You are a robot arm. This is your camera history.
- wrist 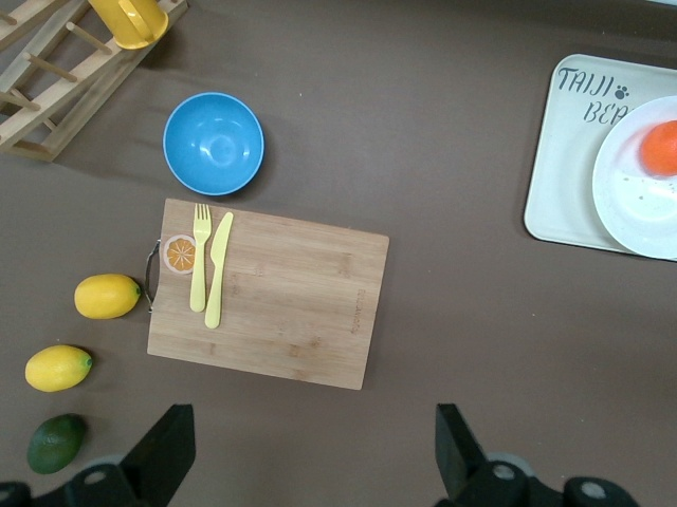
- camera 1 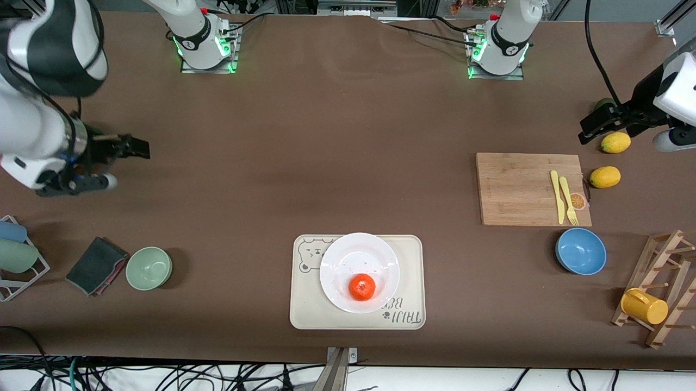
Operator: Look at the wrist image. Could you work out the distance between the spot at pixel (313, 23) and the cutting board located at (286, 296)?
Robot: 39.5 cm.
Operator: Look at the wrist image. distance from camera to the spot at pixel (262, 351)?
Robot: 61.7 cm.
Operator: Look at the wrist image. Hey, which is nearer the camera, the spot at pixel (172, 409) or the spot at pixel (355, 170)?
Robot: The spot at pixel (172, 409).
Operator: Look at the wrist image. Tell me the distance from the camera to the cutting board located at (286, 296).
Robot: 60.7 cm.
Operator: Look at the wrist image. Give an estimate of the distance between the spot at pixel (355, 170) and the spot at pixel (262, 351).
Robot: 30.4 cm.
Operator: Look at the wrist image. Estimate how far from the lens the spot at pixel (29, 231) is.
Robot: 61.1 cm.
